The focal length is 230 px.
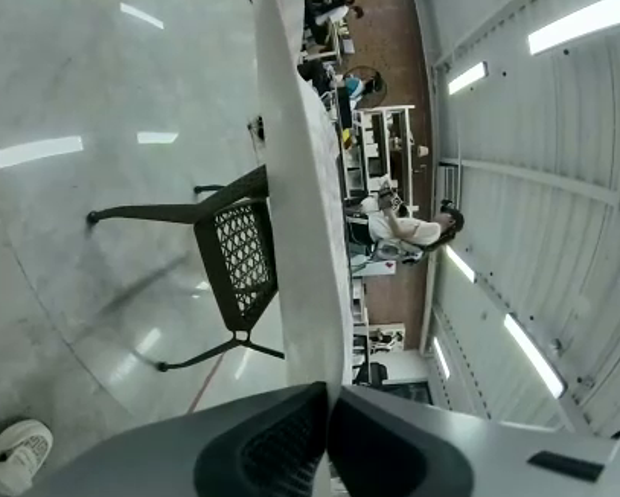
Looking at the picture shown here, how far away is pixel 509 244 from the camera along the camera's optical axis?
2.190 metres

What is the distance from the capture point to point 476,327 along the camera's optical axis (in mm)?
2822

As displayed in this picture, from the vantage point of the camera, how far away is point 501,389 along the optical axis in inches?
83.09

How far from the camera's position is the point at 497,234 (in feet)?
7.844

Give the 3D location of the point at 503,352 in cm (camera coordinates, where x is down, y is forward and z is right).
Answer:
(128.8, 220.2, 248.0)

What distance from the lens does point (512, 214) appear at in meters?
2.107

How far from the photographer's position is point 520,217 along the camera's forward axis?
1.989 m

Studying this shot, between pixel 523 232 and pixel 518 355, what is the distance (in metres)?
1.454

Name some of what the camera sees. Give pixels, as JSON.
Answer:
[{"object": "black mesh chair", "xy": [238, 253]}]

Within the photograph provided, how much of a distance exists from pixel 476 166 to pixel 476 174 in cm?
11.1

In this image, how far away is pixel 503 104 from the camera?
1.933 m

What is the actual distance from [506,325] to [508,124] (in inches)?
94.08

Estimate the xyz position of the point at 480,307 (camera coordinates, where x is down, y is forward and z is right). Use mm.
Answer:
(797, 2738, 2440)

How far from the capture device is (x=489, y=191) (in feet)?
8.049
